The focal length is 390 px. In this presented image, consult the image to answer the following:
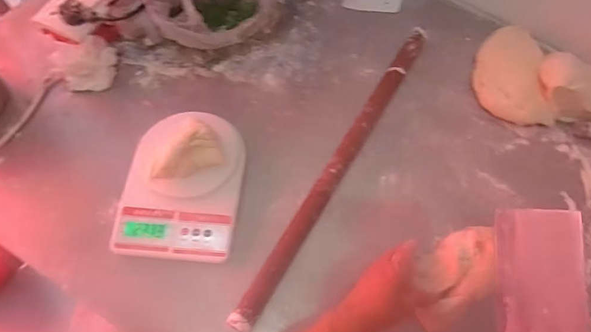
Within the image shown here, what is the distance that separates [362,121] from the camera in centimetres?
59.2

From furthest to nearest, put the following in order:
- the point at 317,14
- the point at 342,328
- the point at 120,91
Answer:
1. the point at 317,14
2. the point at 120,91
3. the point at 342,328

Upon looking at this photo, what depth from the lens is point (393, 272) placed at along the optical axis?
1.485 ft

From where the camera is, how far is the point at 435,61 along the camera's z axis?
0.68m

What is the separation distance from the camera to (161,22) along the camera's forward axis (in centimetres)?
57.3

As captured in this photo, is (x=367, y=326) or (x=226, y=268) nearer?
(x=367, y=326)

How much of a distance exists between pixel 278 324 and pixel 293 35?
482mm

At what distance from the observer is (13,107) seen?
633mm

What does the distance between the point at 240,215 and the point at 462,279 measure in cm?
30.8

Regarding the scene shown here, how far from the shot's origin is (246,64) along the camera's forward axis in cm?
67.6

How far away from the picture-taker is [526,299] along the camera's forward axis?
0.36 metres

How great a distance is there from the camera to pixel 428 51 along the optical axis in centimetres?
68.6

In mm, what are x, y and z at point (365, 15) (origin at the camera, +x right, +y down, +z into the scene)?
(130, -276, 725)

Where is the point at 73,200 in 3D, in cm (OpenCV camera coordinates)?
(-31.6, 5.1, 58.5)

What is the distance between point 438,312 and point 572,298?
0.18 meters

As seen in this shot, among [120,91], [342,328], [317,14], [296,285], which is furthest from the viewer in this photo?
[317,14]

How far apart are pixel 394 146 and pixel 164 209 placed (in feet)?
1.16

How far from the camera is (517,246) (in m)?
0.37

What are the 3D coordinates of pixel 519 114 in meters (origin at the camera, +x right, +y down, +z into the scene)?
(0.368, -0.085, 0.620)

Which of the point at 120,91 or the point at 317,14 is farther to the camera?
the point at 317,14

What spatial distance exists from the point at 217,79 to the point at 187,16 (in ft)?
0.34

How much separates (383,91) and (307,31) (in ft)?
0.62
